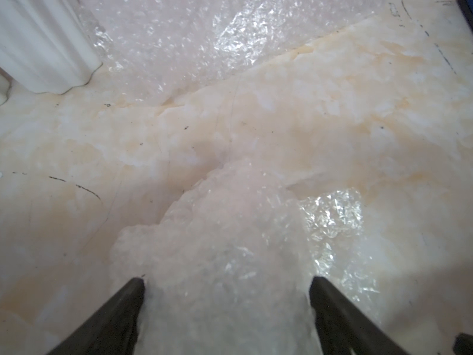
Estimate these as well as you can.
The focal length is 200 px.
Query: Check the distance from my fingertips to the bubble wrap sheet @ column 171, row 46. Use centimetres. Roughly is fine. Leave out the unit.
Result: 15
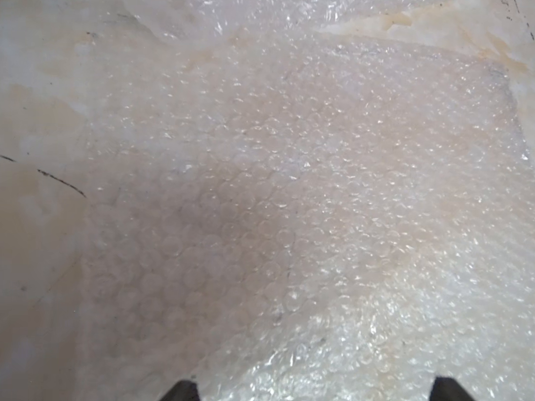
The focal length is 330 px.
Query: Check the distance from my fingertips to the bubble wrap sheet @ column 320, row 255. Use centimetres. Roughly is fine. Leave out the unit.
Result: 9
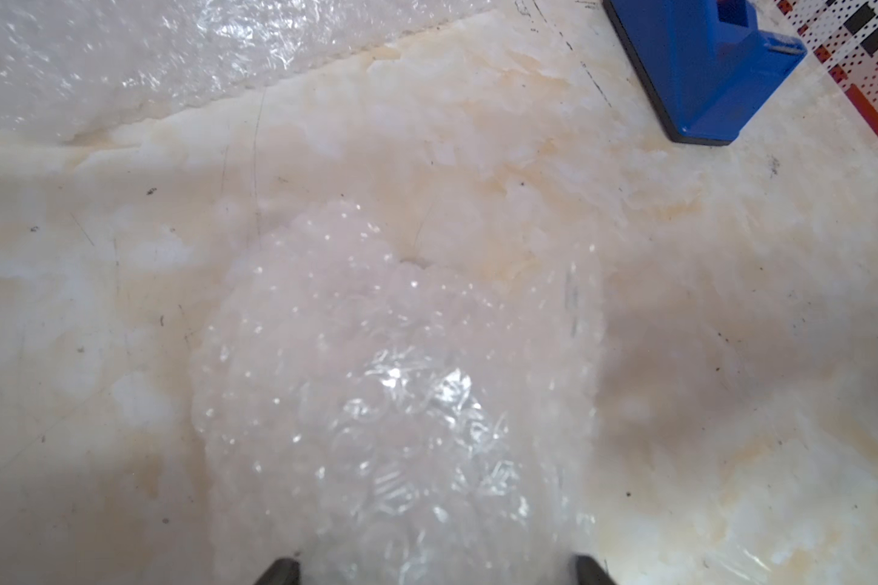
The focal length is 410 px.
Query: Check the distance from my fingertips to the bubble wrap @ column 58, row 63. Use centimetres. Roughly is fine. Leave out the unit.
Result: 18
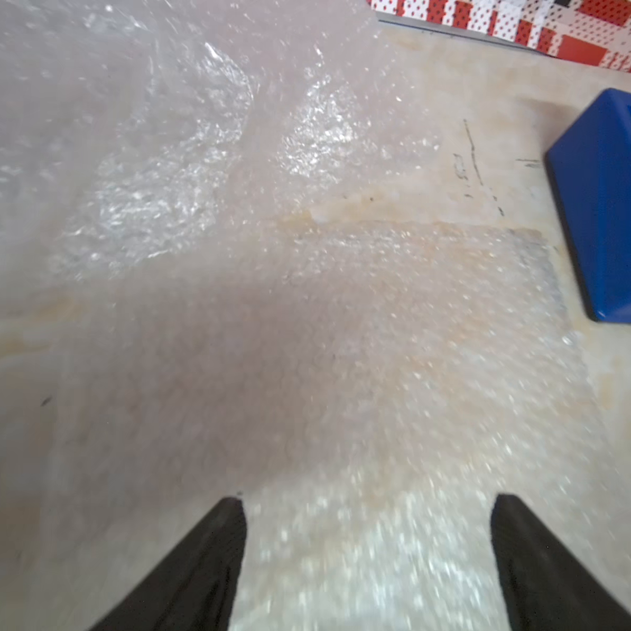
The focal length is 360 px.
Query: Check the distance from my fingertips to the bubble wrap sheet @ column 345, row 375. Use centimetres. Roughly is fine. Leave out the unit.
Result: 11
